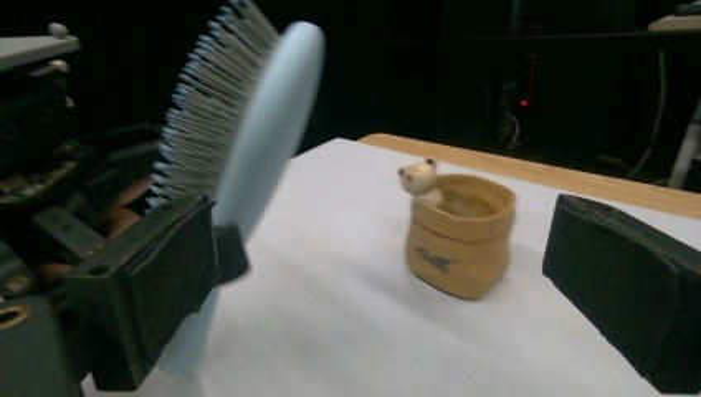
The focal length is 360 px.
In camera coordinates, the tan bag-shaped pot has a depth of 0.253 metres.
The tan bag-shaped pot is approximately 0.073 metres in width.
